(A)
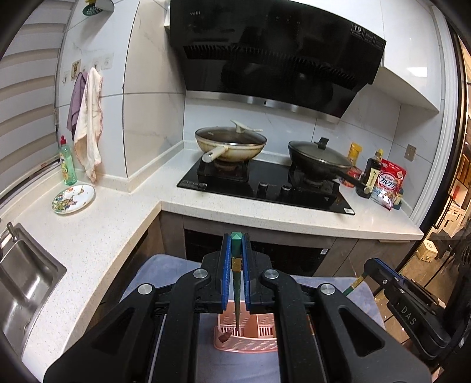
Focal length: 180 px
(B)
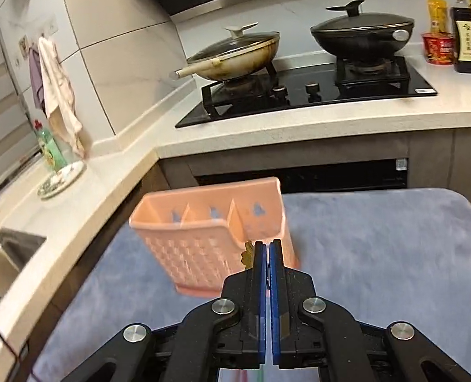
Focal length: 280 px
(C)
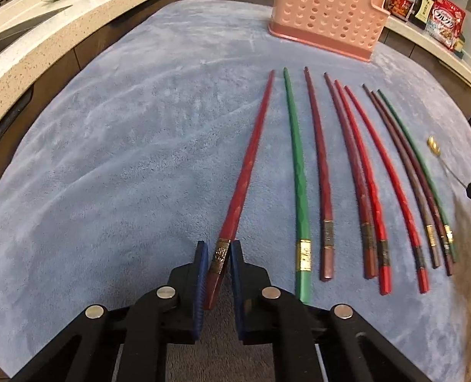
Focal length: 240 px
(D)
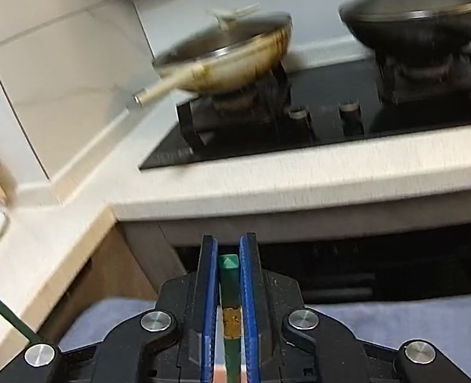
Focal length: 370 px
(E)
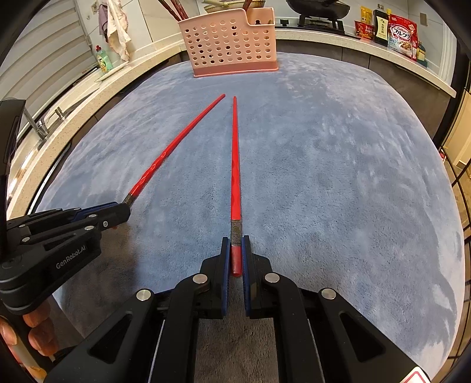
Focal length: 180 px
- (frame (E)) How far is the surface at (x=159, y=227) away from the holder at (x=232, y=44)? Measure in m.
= 0.343
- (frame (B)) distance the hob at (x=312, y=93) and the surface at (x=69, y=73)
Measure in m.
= 0.751
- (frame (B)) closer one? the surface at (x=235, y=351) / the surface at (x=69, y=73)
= surface at (x=235, y=351)
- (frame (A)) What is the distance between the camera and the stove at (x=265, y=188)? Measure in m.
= 0.700
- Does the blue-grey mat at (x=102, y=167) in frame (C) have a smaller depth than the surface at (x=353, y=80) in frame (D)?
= yep
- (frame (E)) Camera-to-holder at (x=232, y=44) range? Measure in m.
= 0.257
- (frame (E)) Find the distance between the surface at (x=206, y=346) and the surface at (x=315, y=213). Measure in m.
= 0.127
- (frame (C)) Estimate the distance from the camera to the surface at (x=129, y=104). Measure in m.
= 0.188
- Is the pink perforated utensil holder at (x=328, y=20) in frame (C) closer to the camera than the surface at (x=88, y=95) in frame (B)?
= yep
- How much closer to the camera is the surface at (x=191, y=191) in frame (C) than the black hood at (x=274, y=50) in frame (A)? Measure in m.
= 0.390
